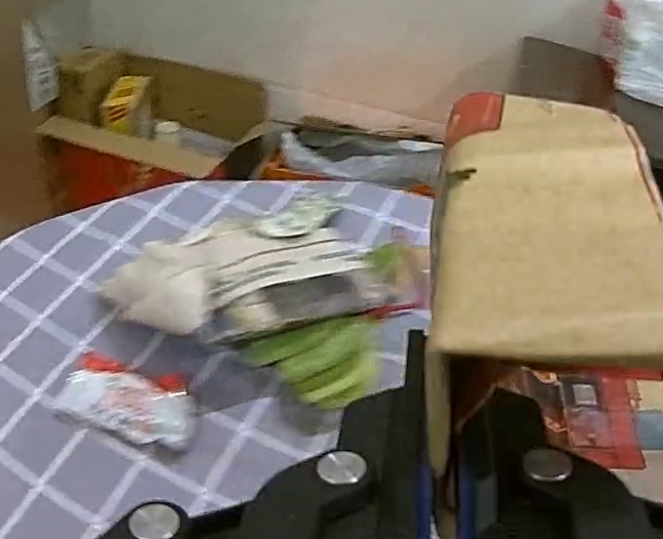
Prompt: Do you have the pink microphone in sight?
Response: No

